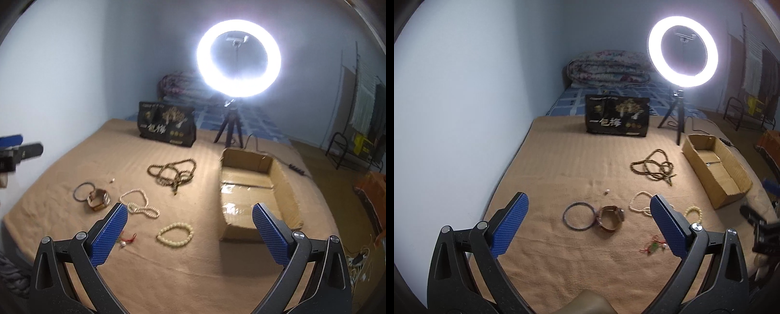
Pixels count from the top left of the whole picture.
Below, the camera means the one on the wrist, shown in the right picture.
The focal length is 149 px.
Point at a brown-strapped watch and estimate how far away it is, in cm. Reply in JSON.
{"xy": [610, 219], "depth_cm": 29.5}
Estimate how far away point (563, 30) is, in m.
0.96
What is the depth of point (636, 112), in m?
0.50
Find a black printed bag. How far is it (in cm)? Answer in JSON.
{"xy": [617, 115], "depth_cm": 51.7}
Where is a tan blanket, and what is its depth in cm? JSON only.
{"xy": [562, 154], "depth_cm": 47.1}
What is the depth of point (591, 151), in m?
0.48
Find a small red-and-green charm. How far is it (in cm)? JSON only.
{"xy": [653, 246], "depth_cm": 23.1}
